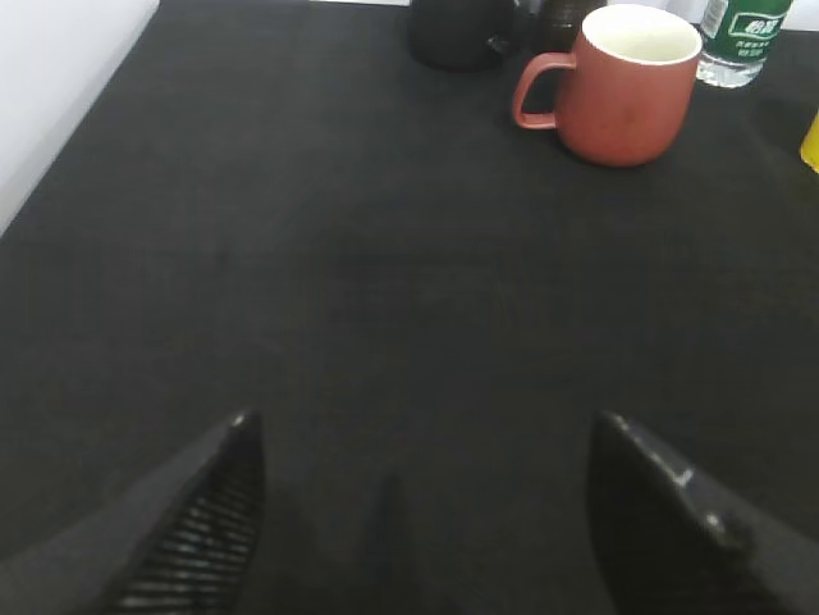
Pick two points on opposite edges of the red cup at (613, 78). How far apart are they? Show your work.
True span: about 9.6 cm
Edge pixels: (560, 52), (685, 114)
Span in the image = sqrt((685 - 560)^2 + (114 - 52)^2) = 140 px
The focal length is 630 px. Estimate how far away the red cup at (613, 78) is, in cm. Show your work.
Distance from the camera = focal length * true span / span in the image = 630 * 9.6 / 140 = 43.2 cm
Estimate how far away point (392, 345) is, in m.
0.348
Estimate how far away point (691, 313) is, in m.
0.371
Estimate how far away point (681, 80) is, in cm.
41.8
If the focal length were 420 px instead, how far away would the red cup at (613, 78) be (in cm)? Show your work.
Distance from the camera = focal length * true span / span in the image = 420 * 9.6 / 140 = 28.8 cm
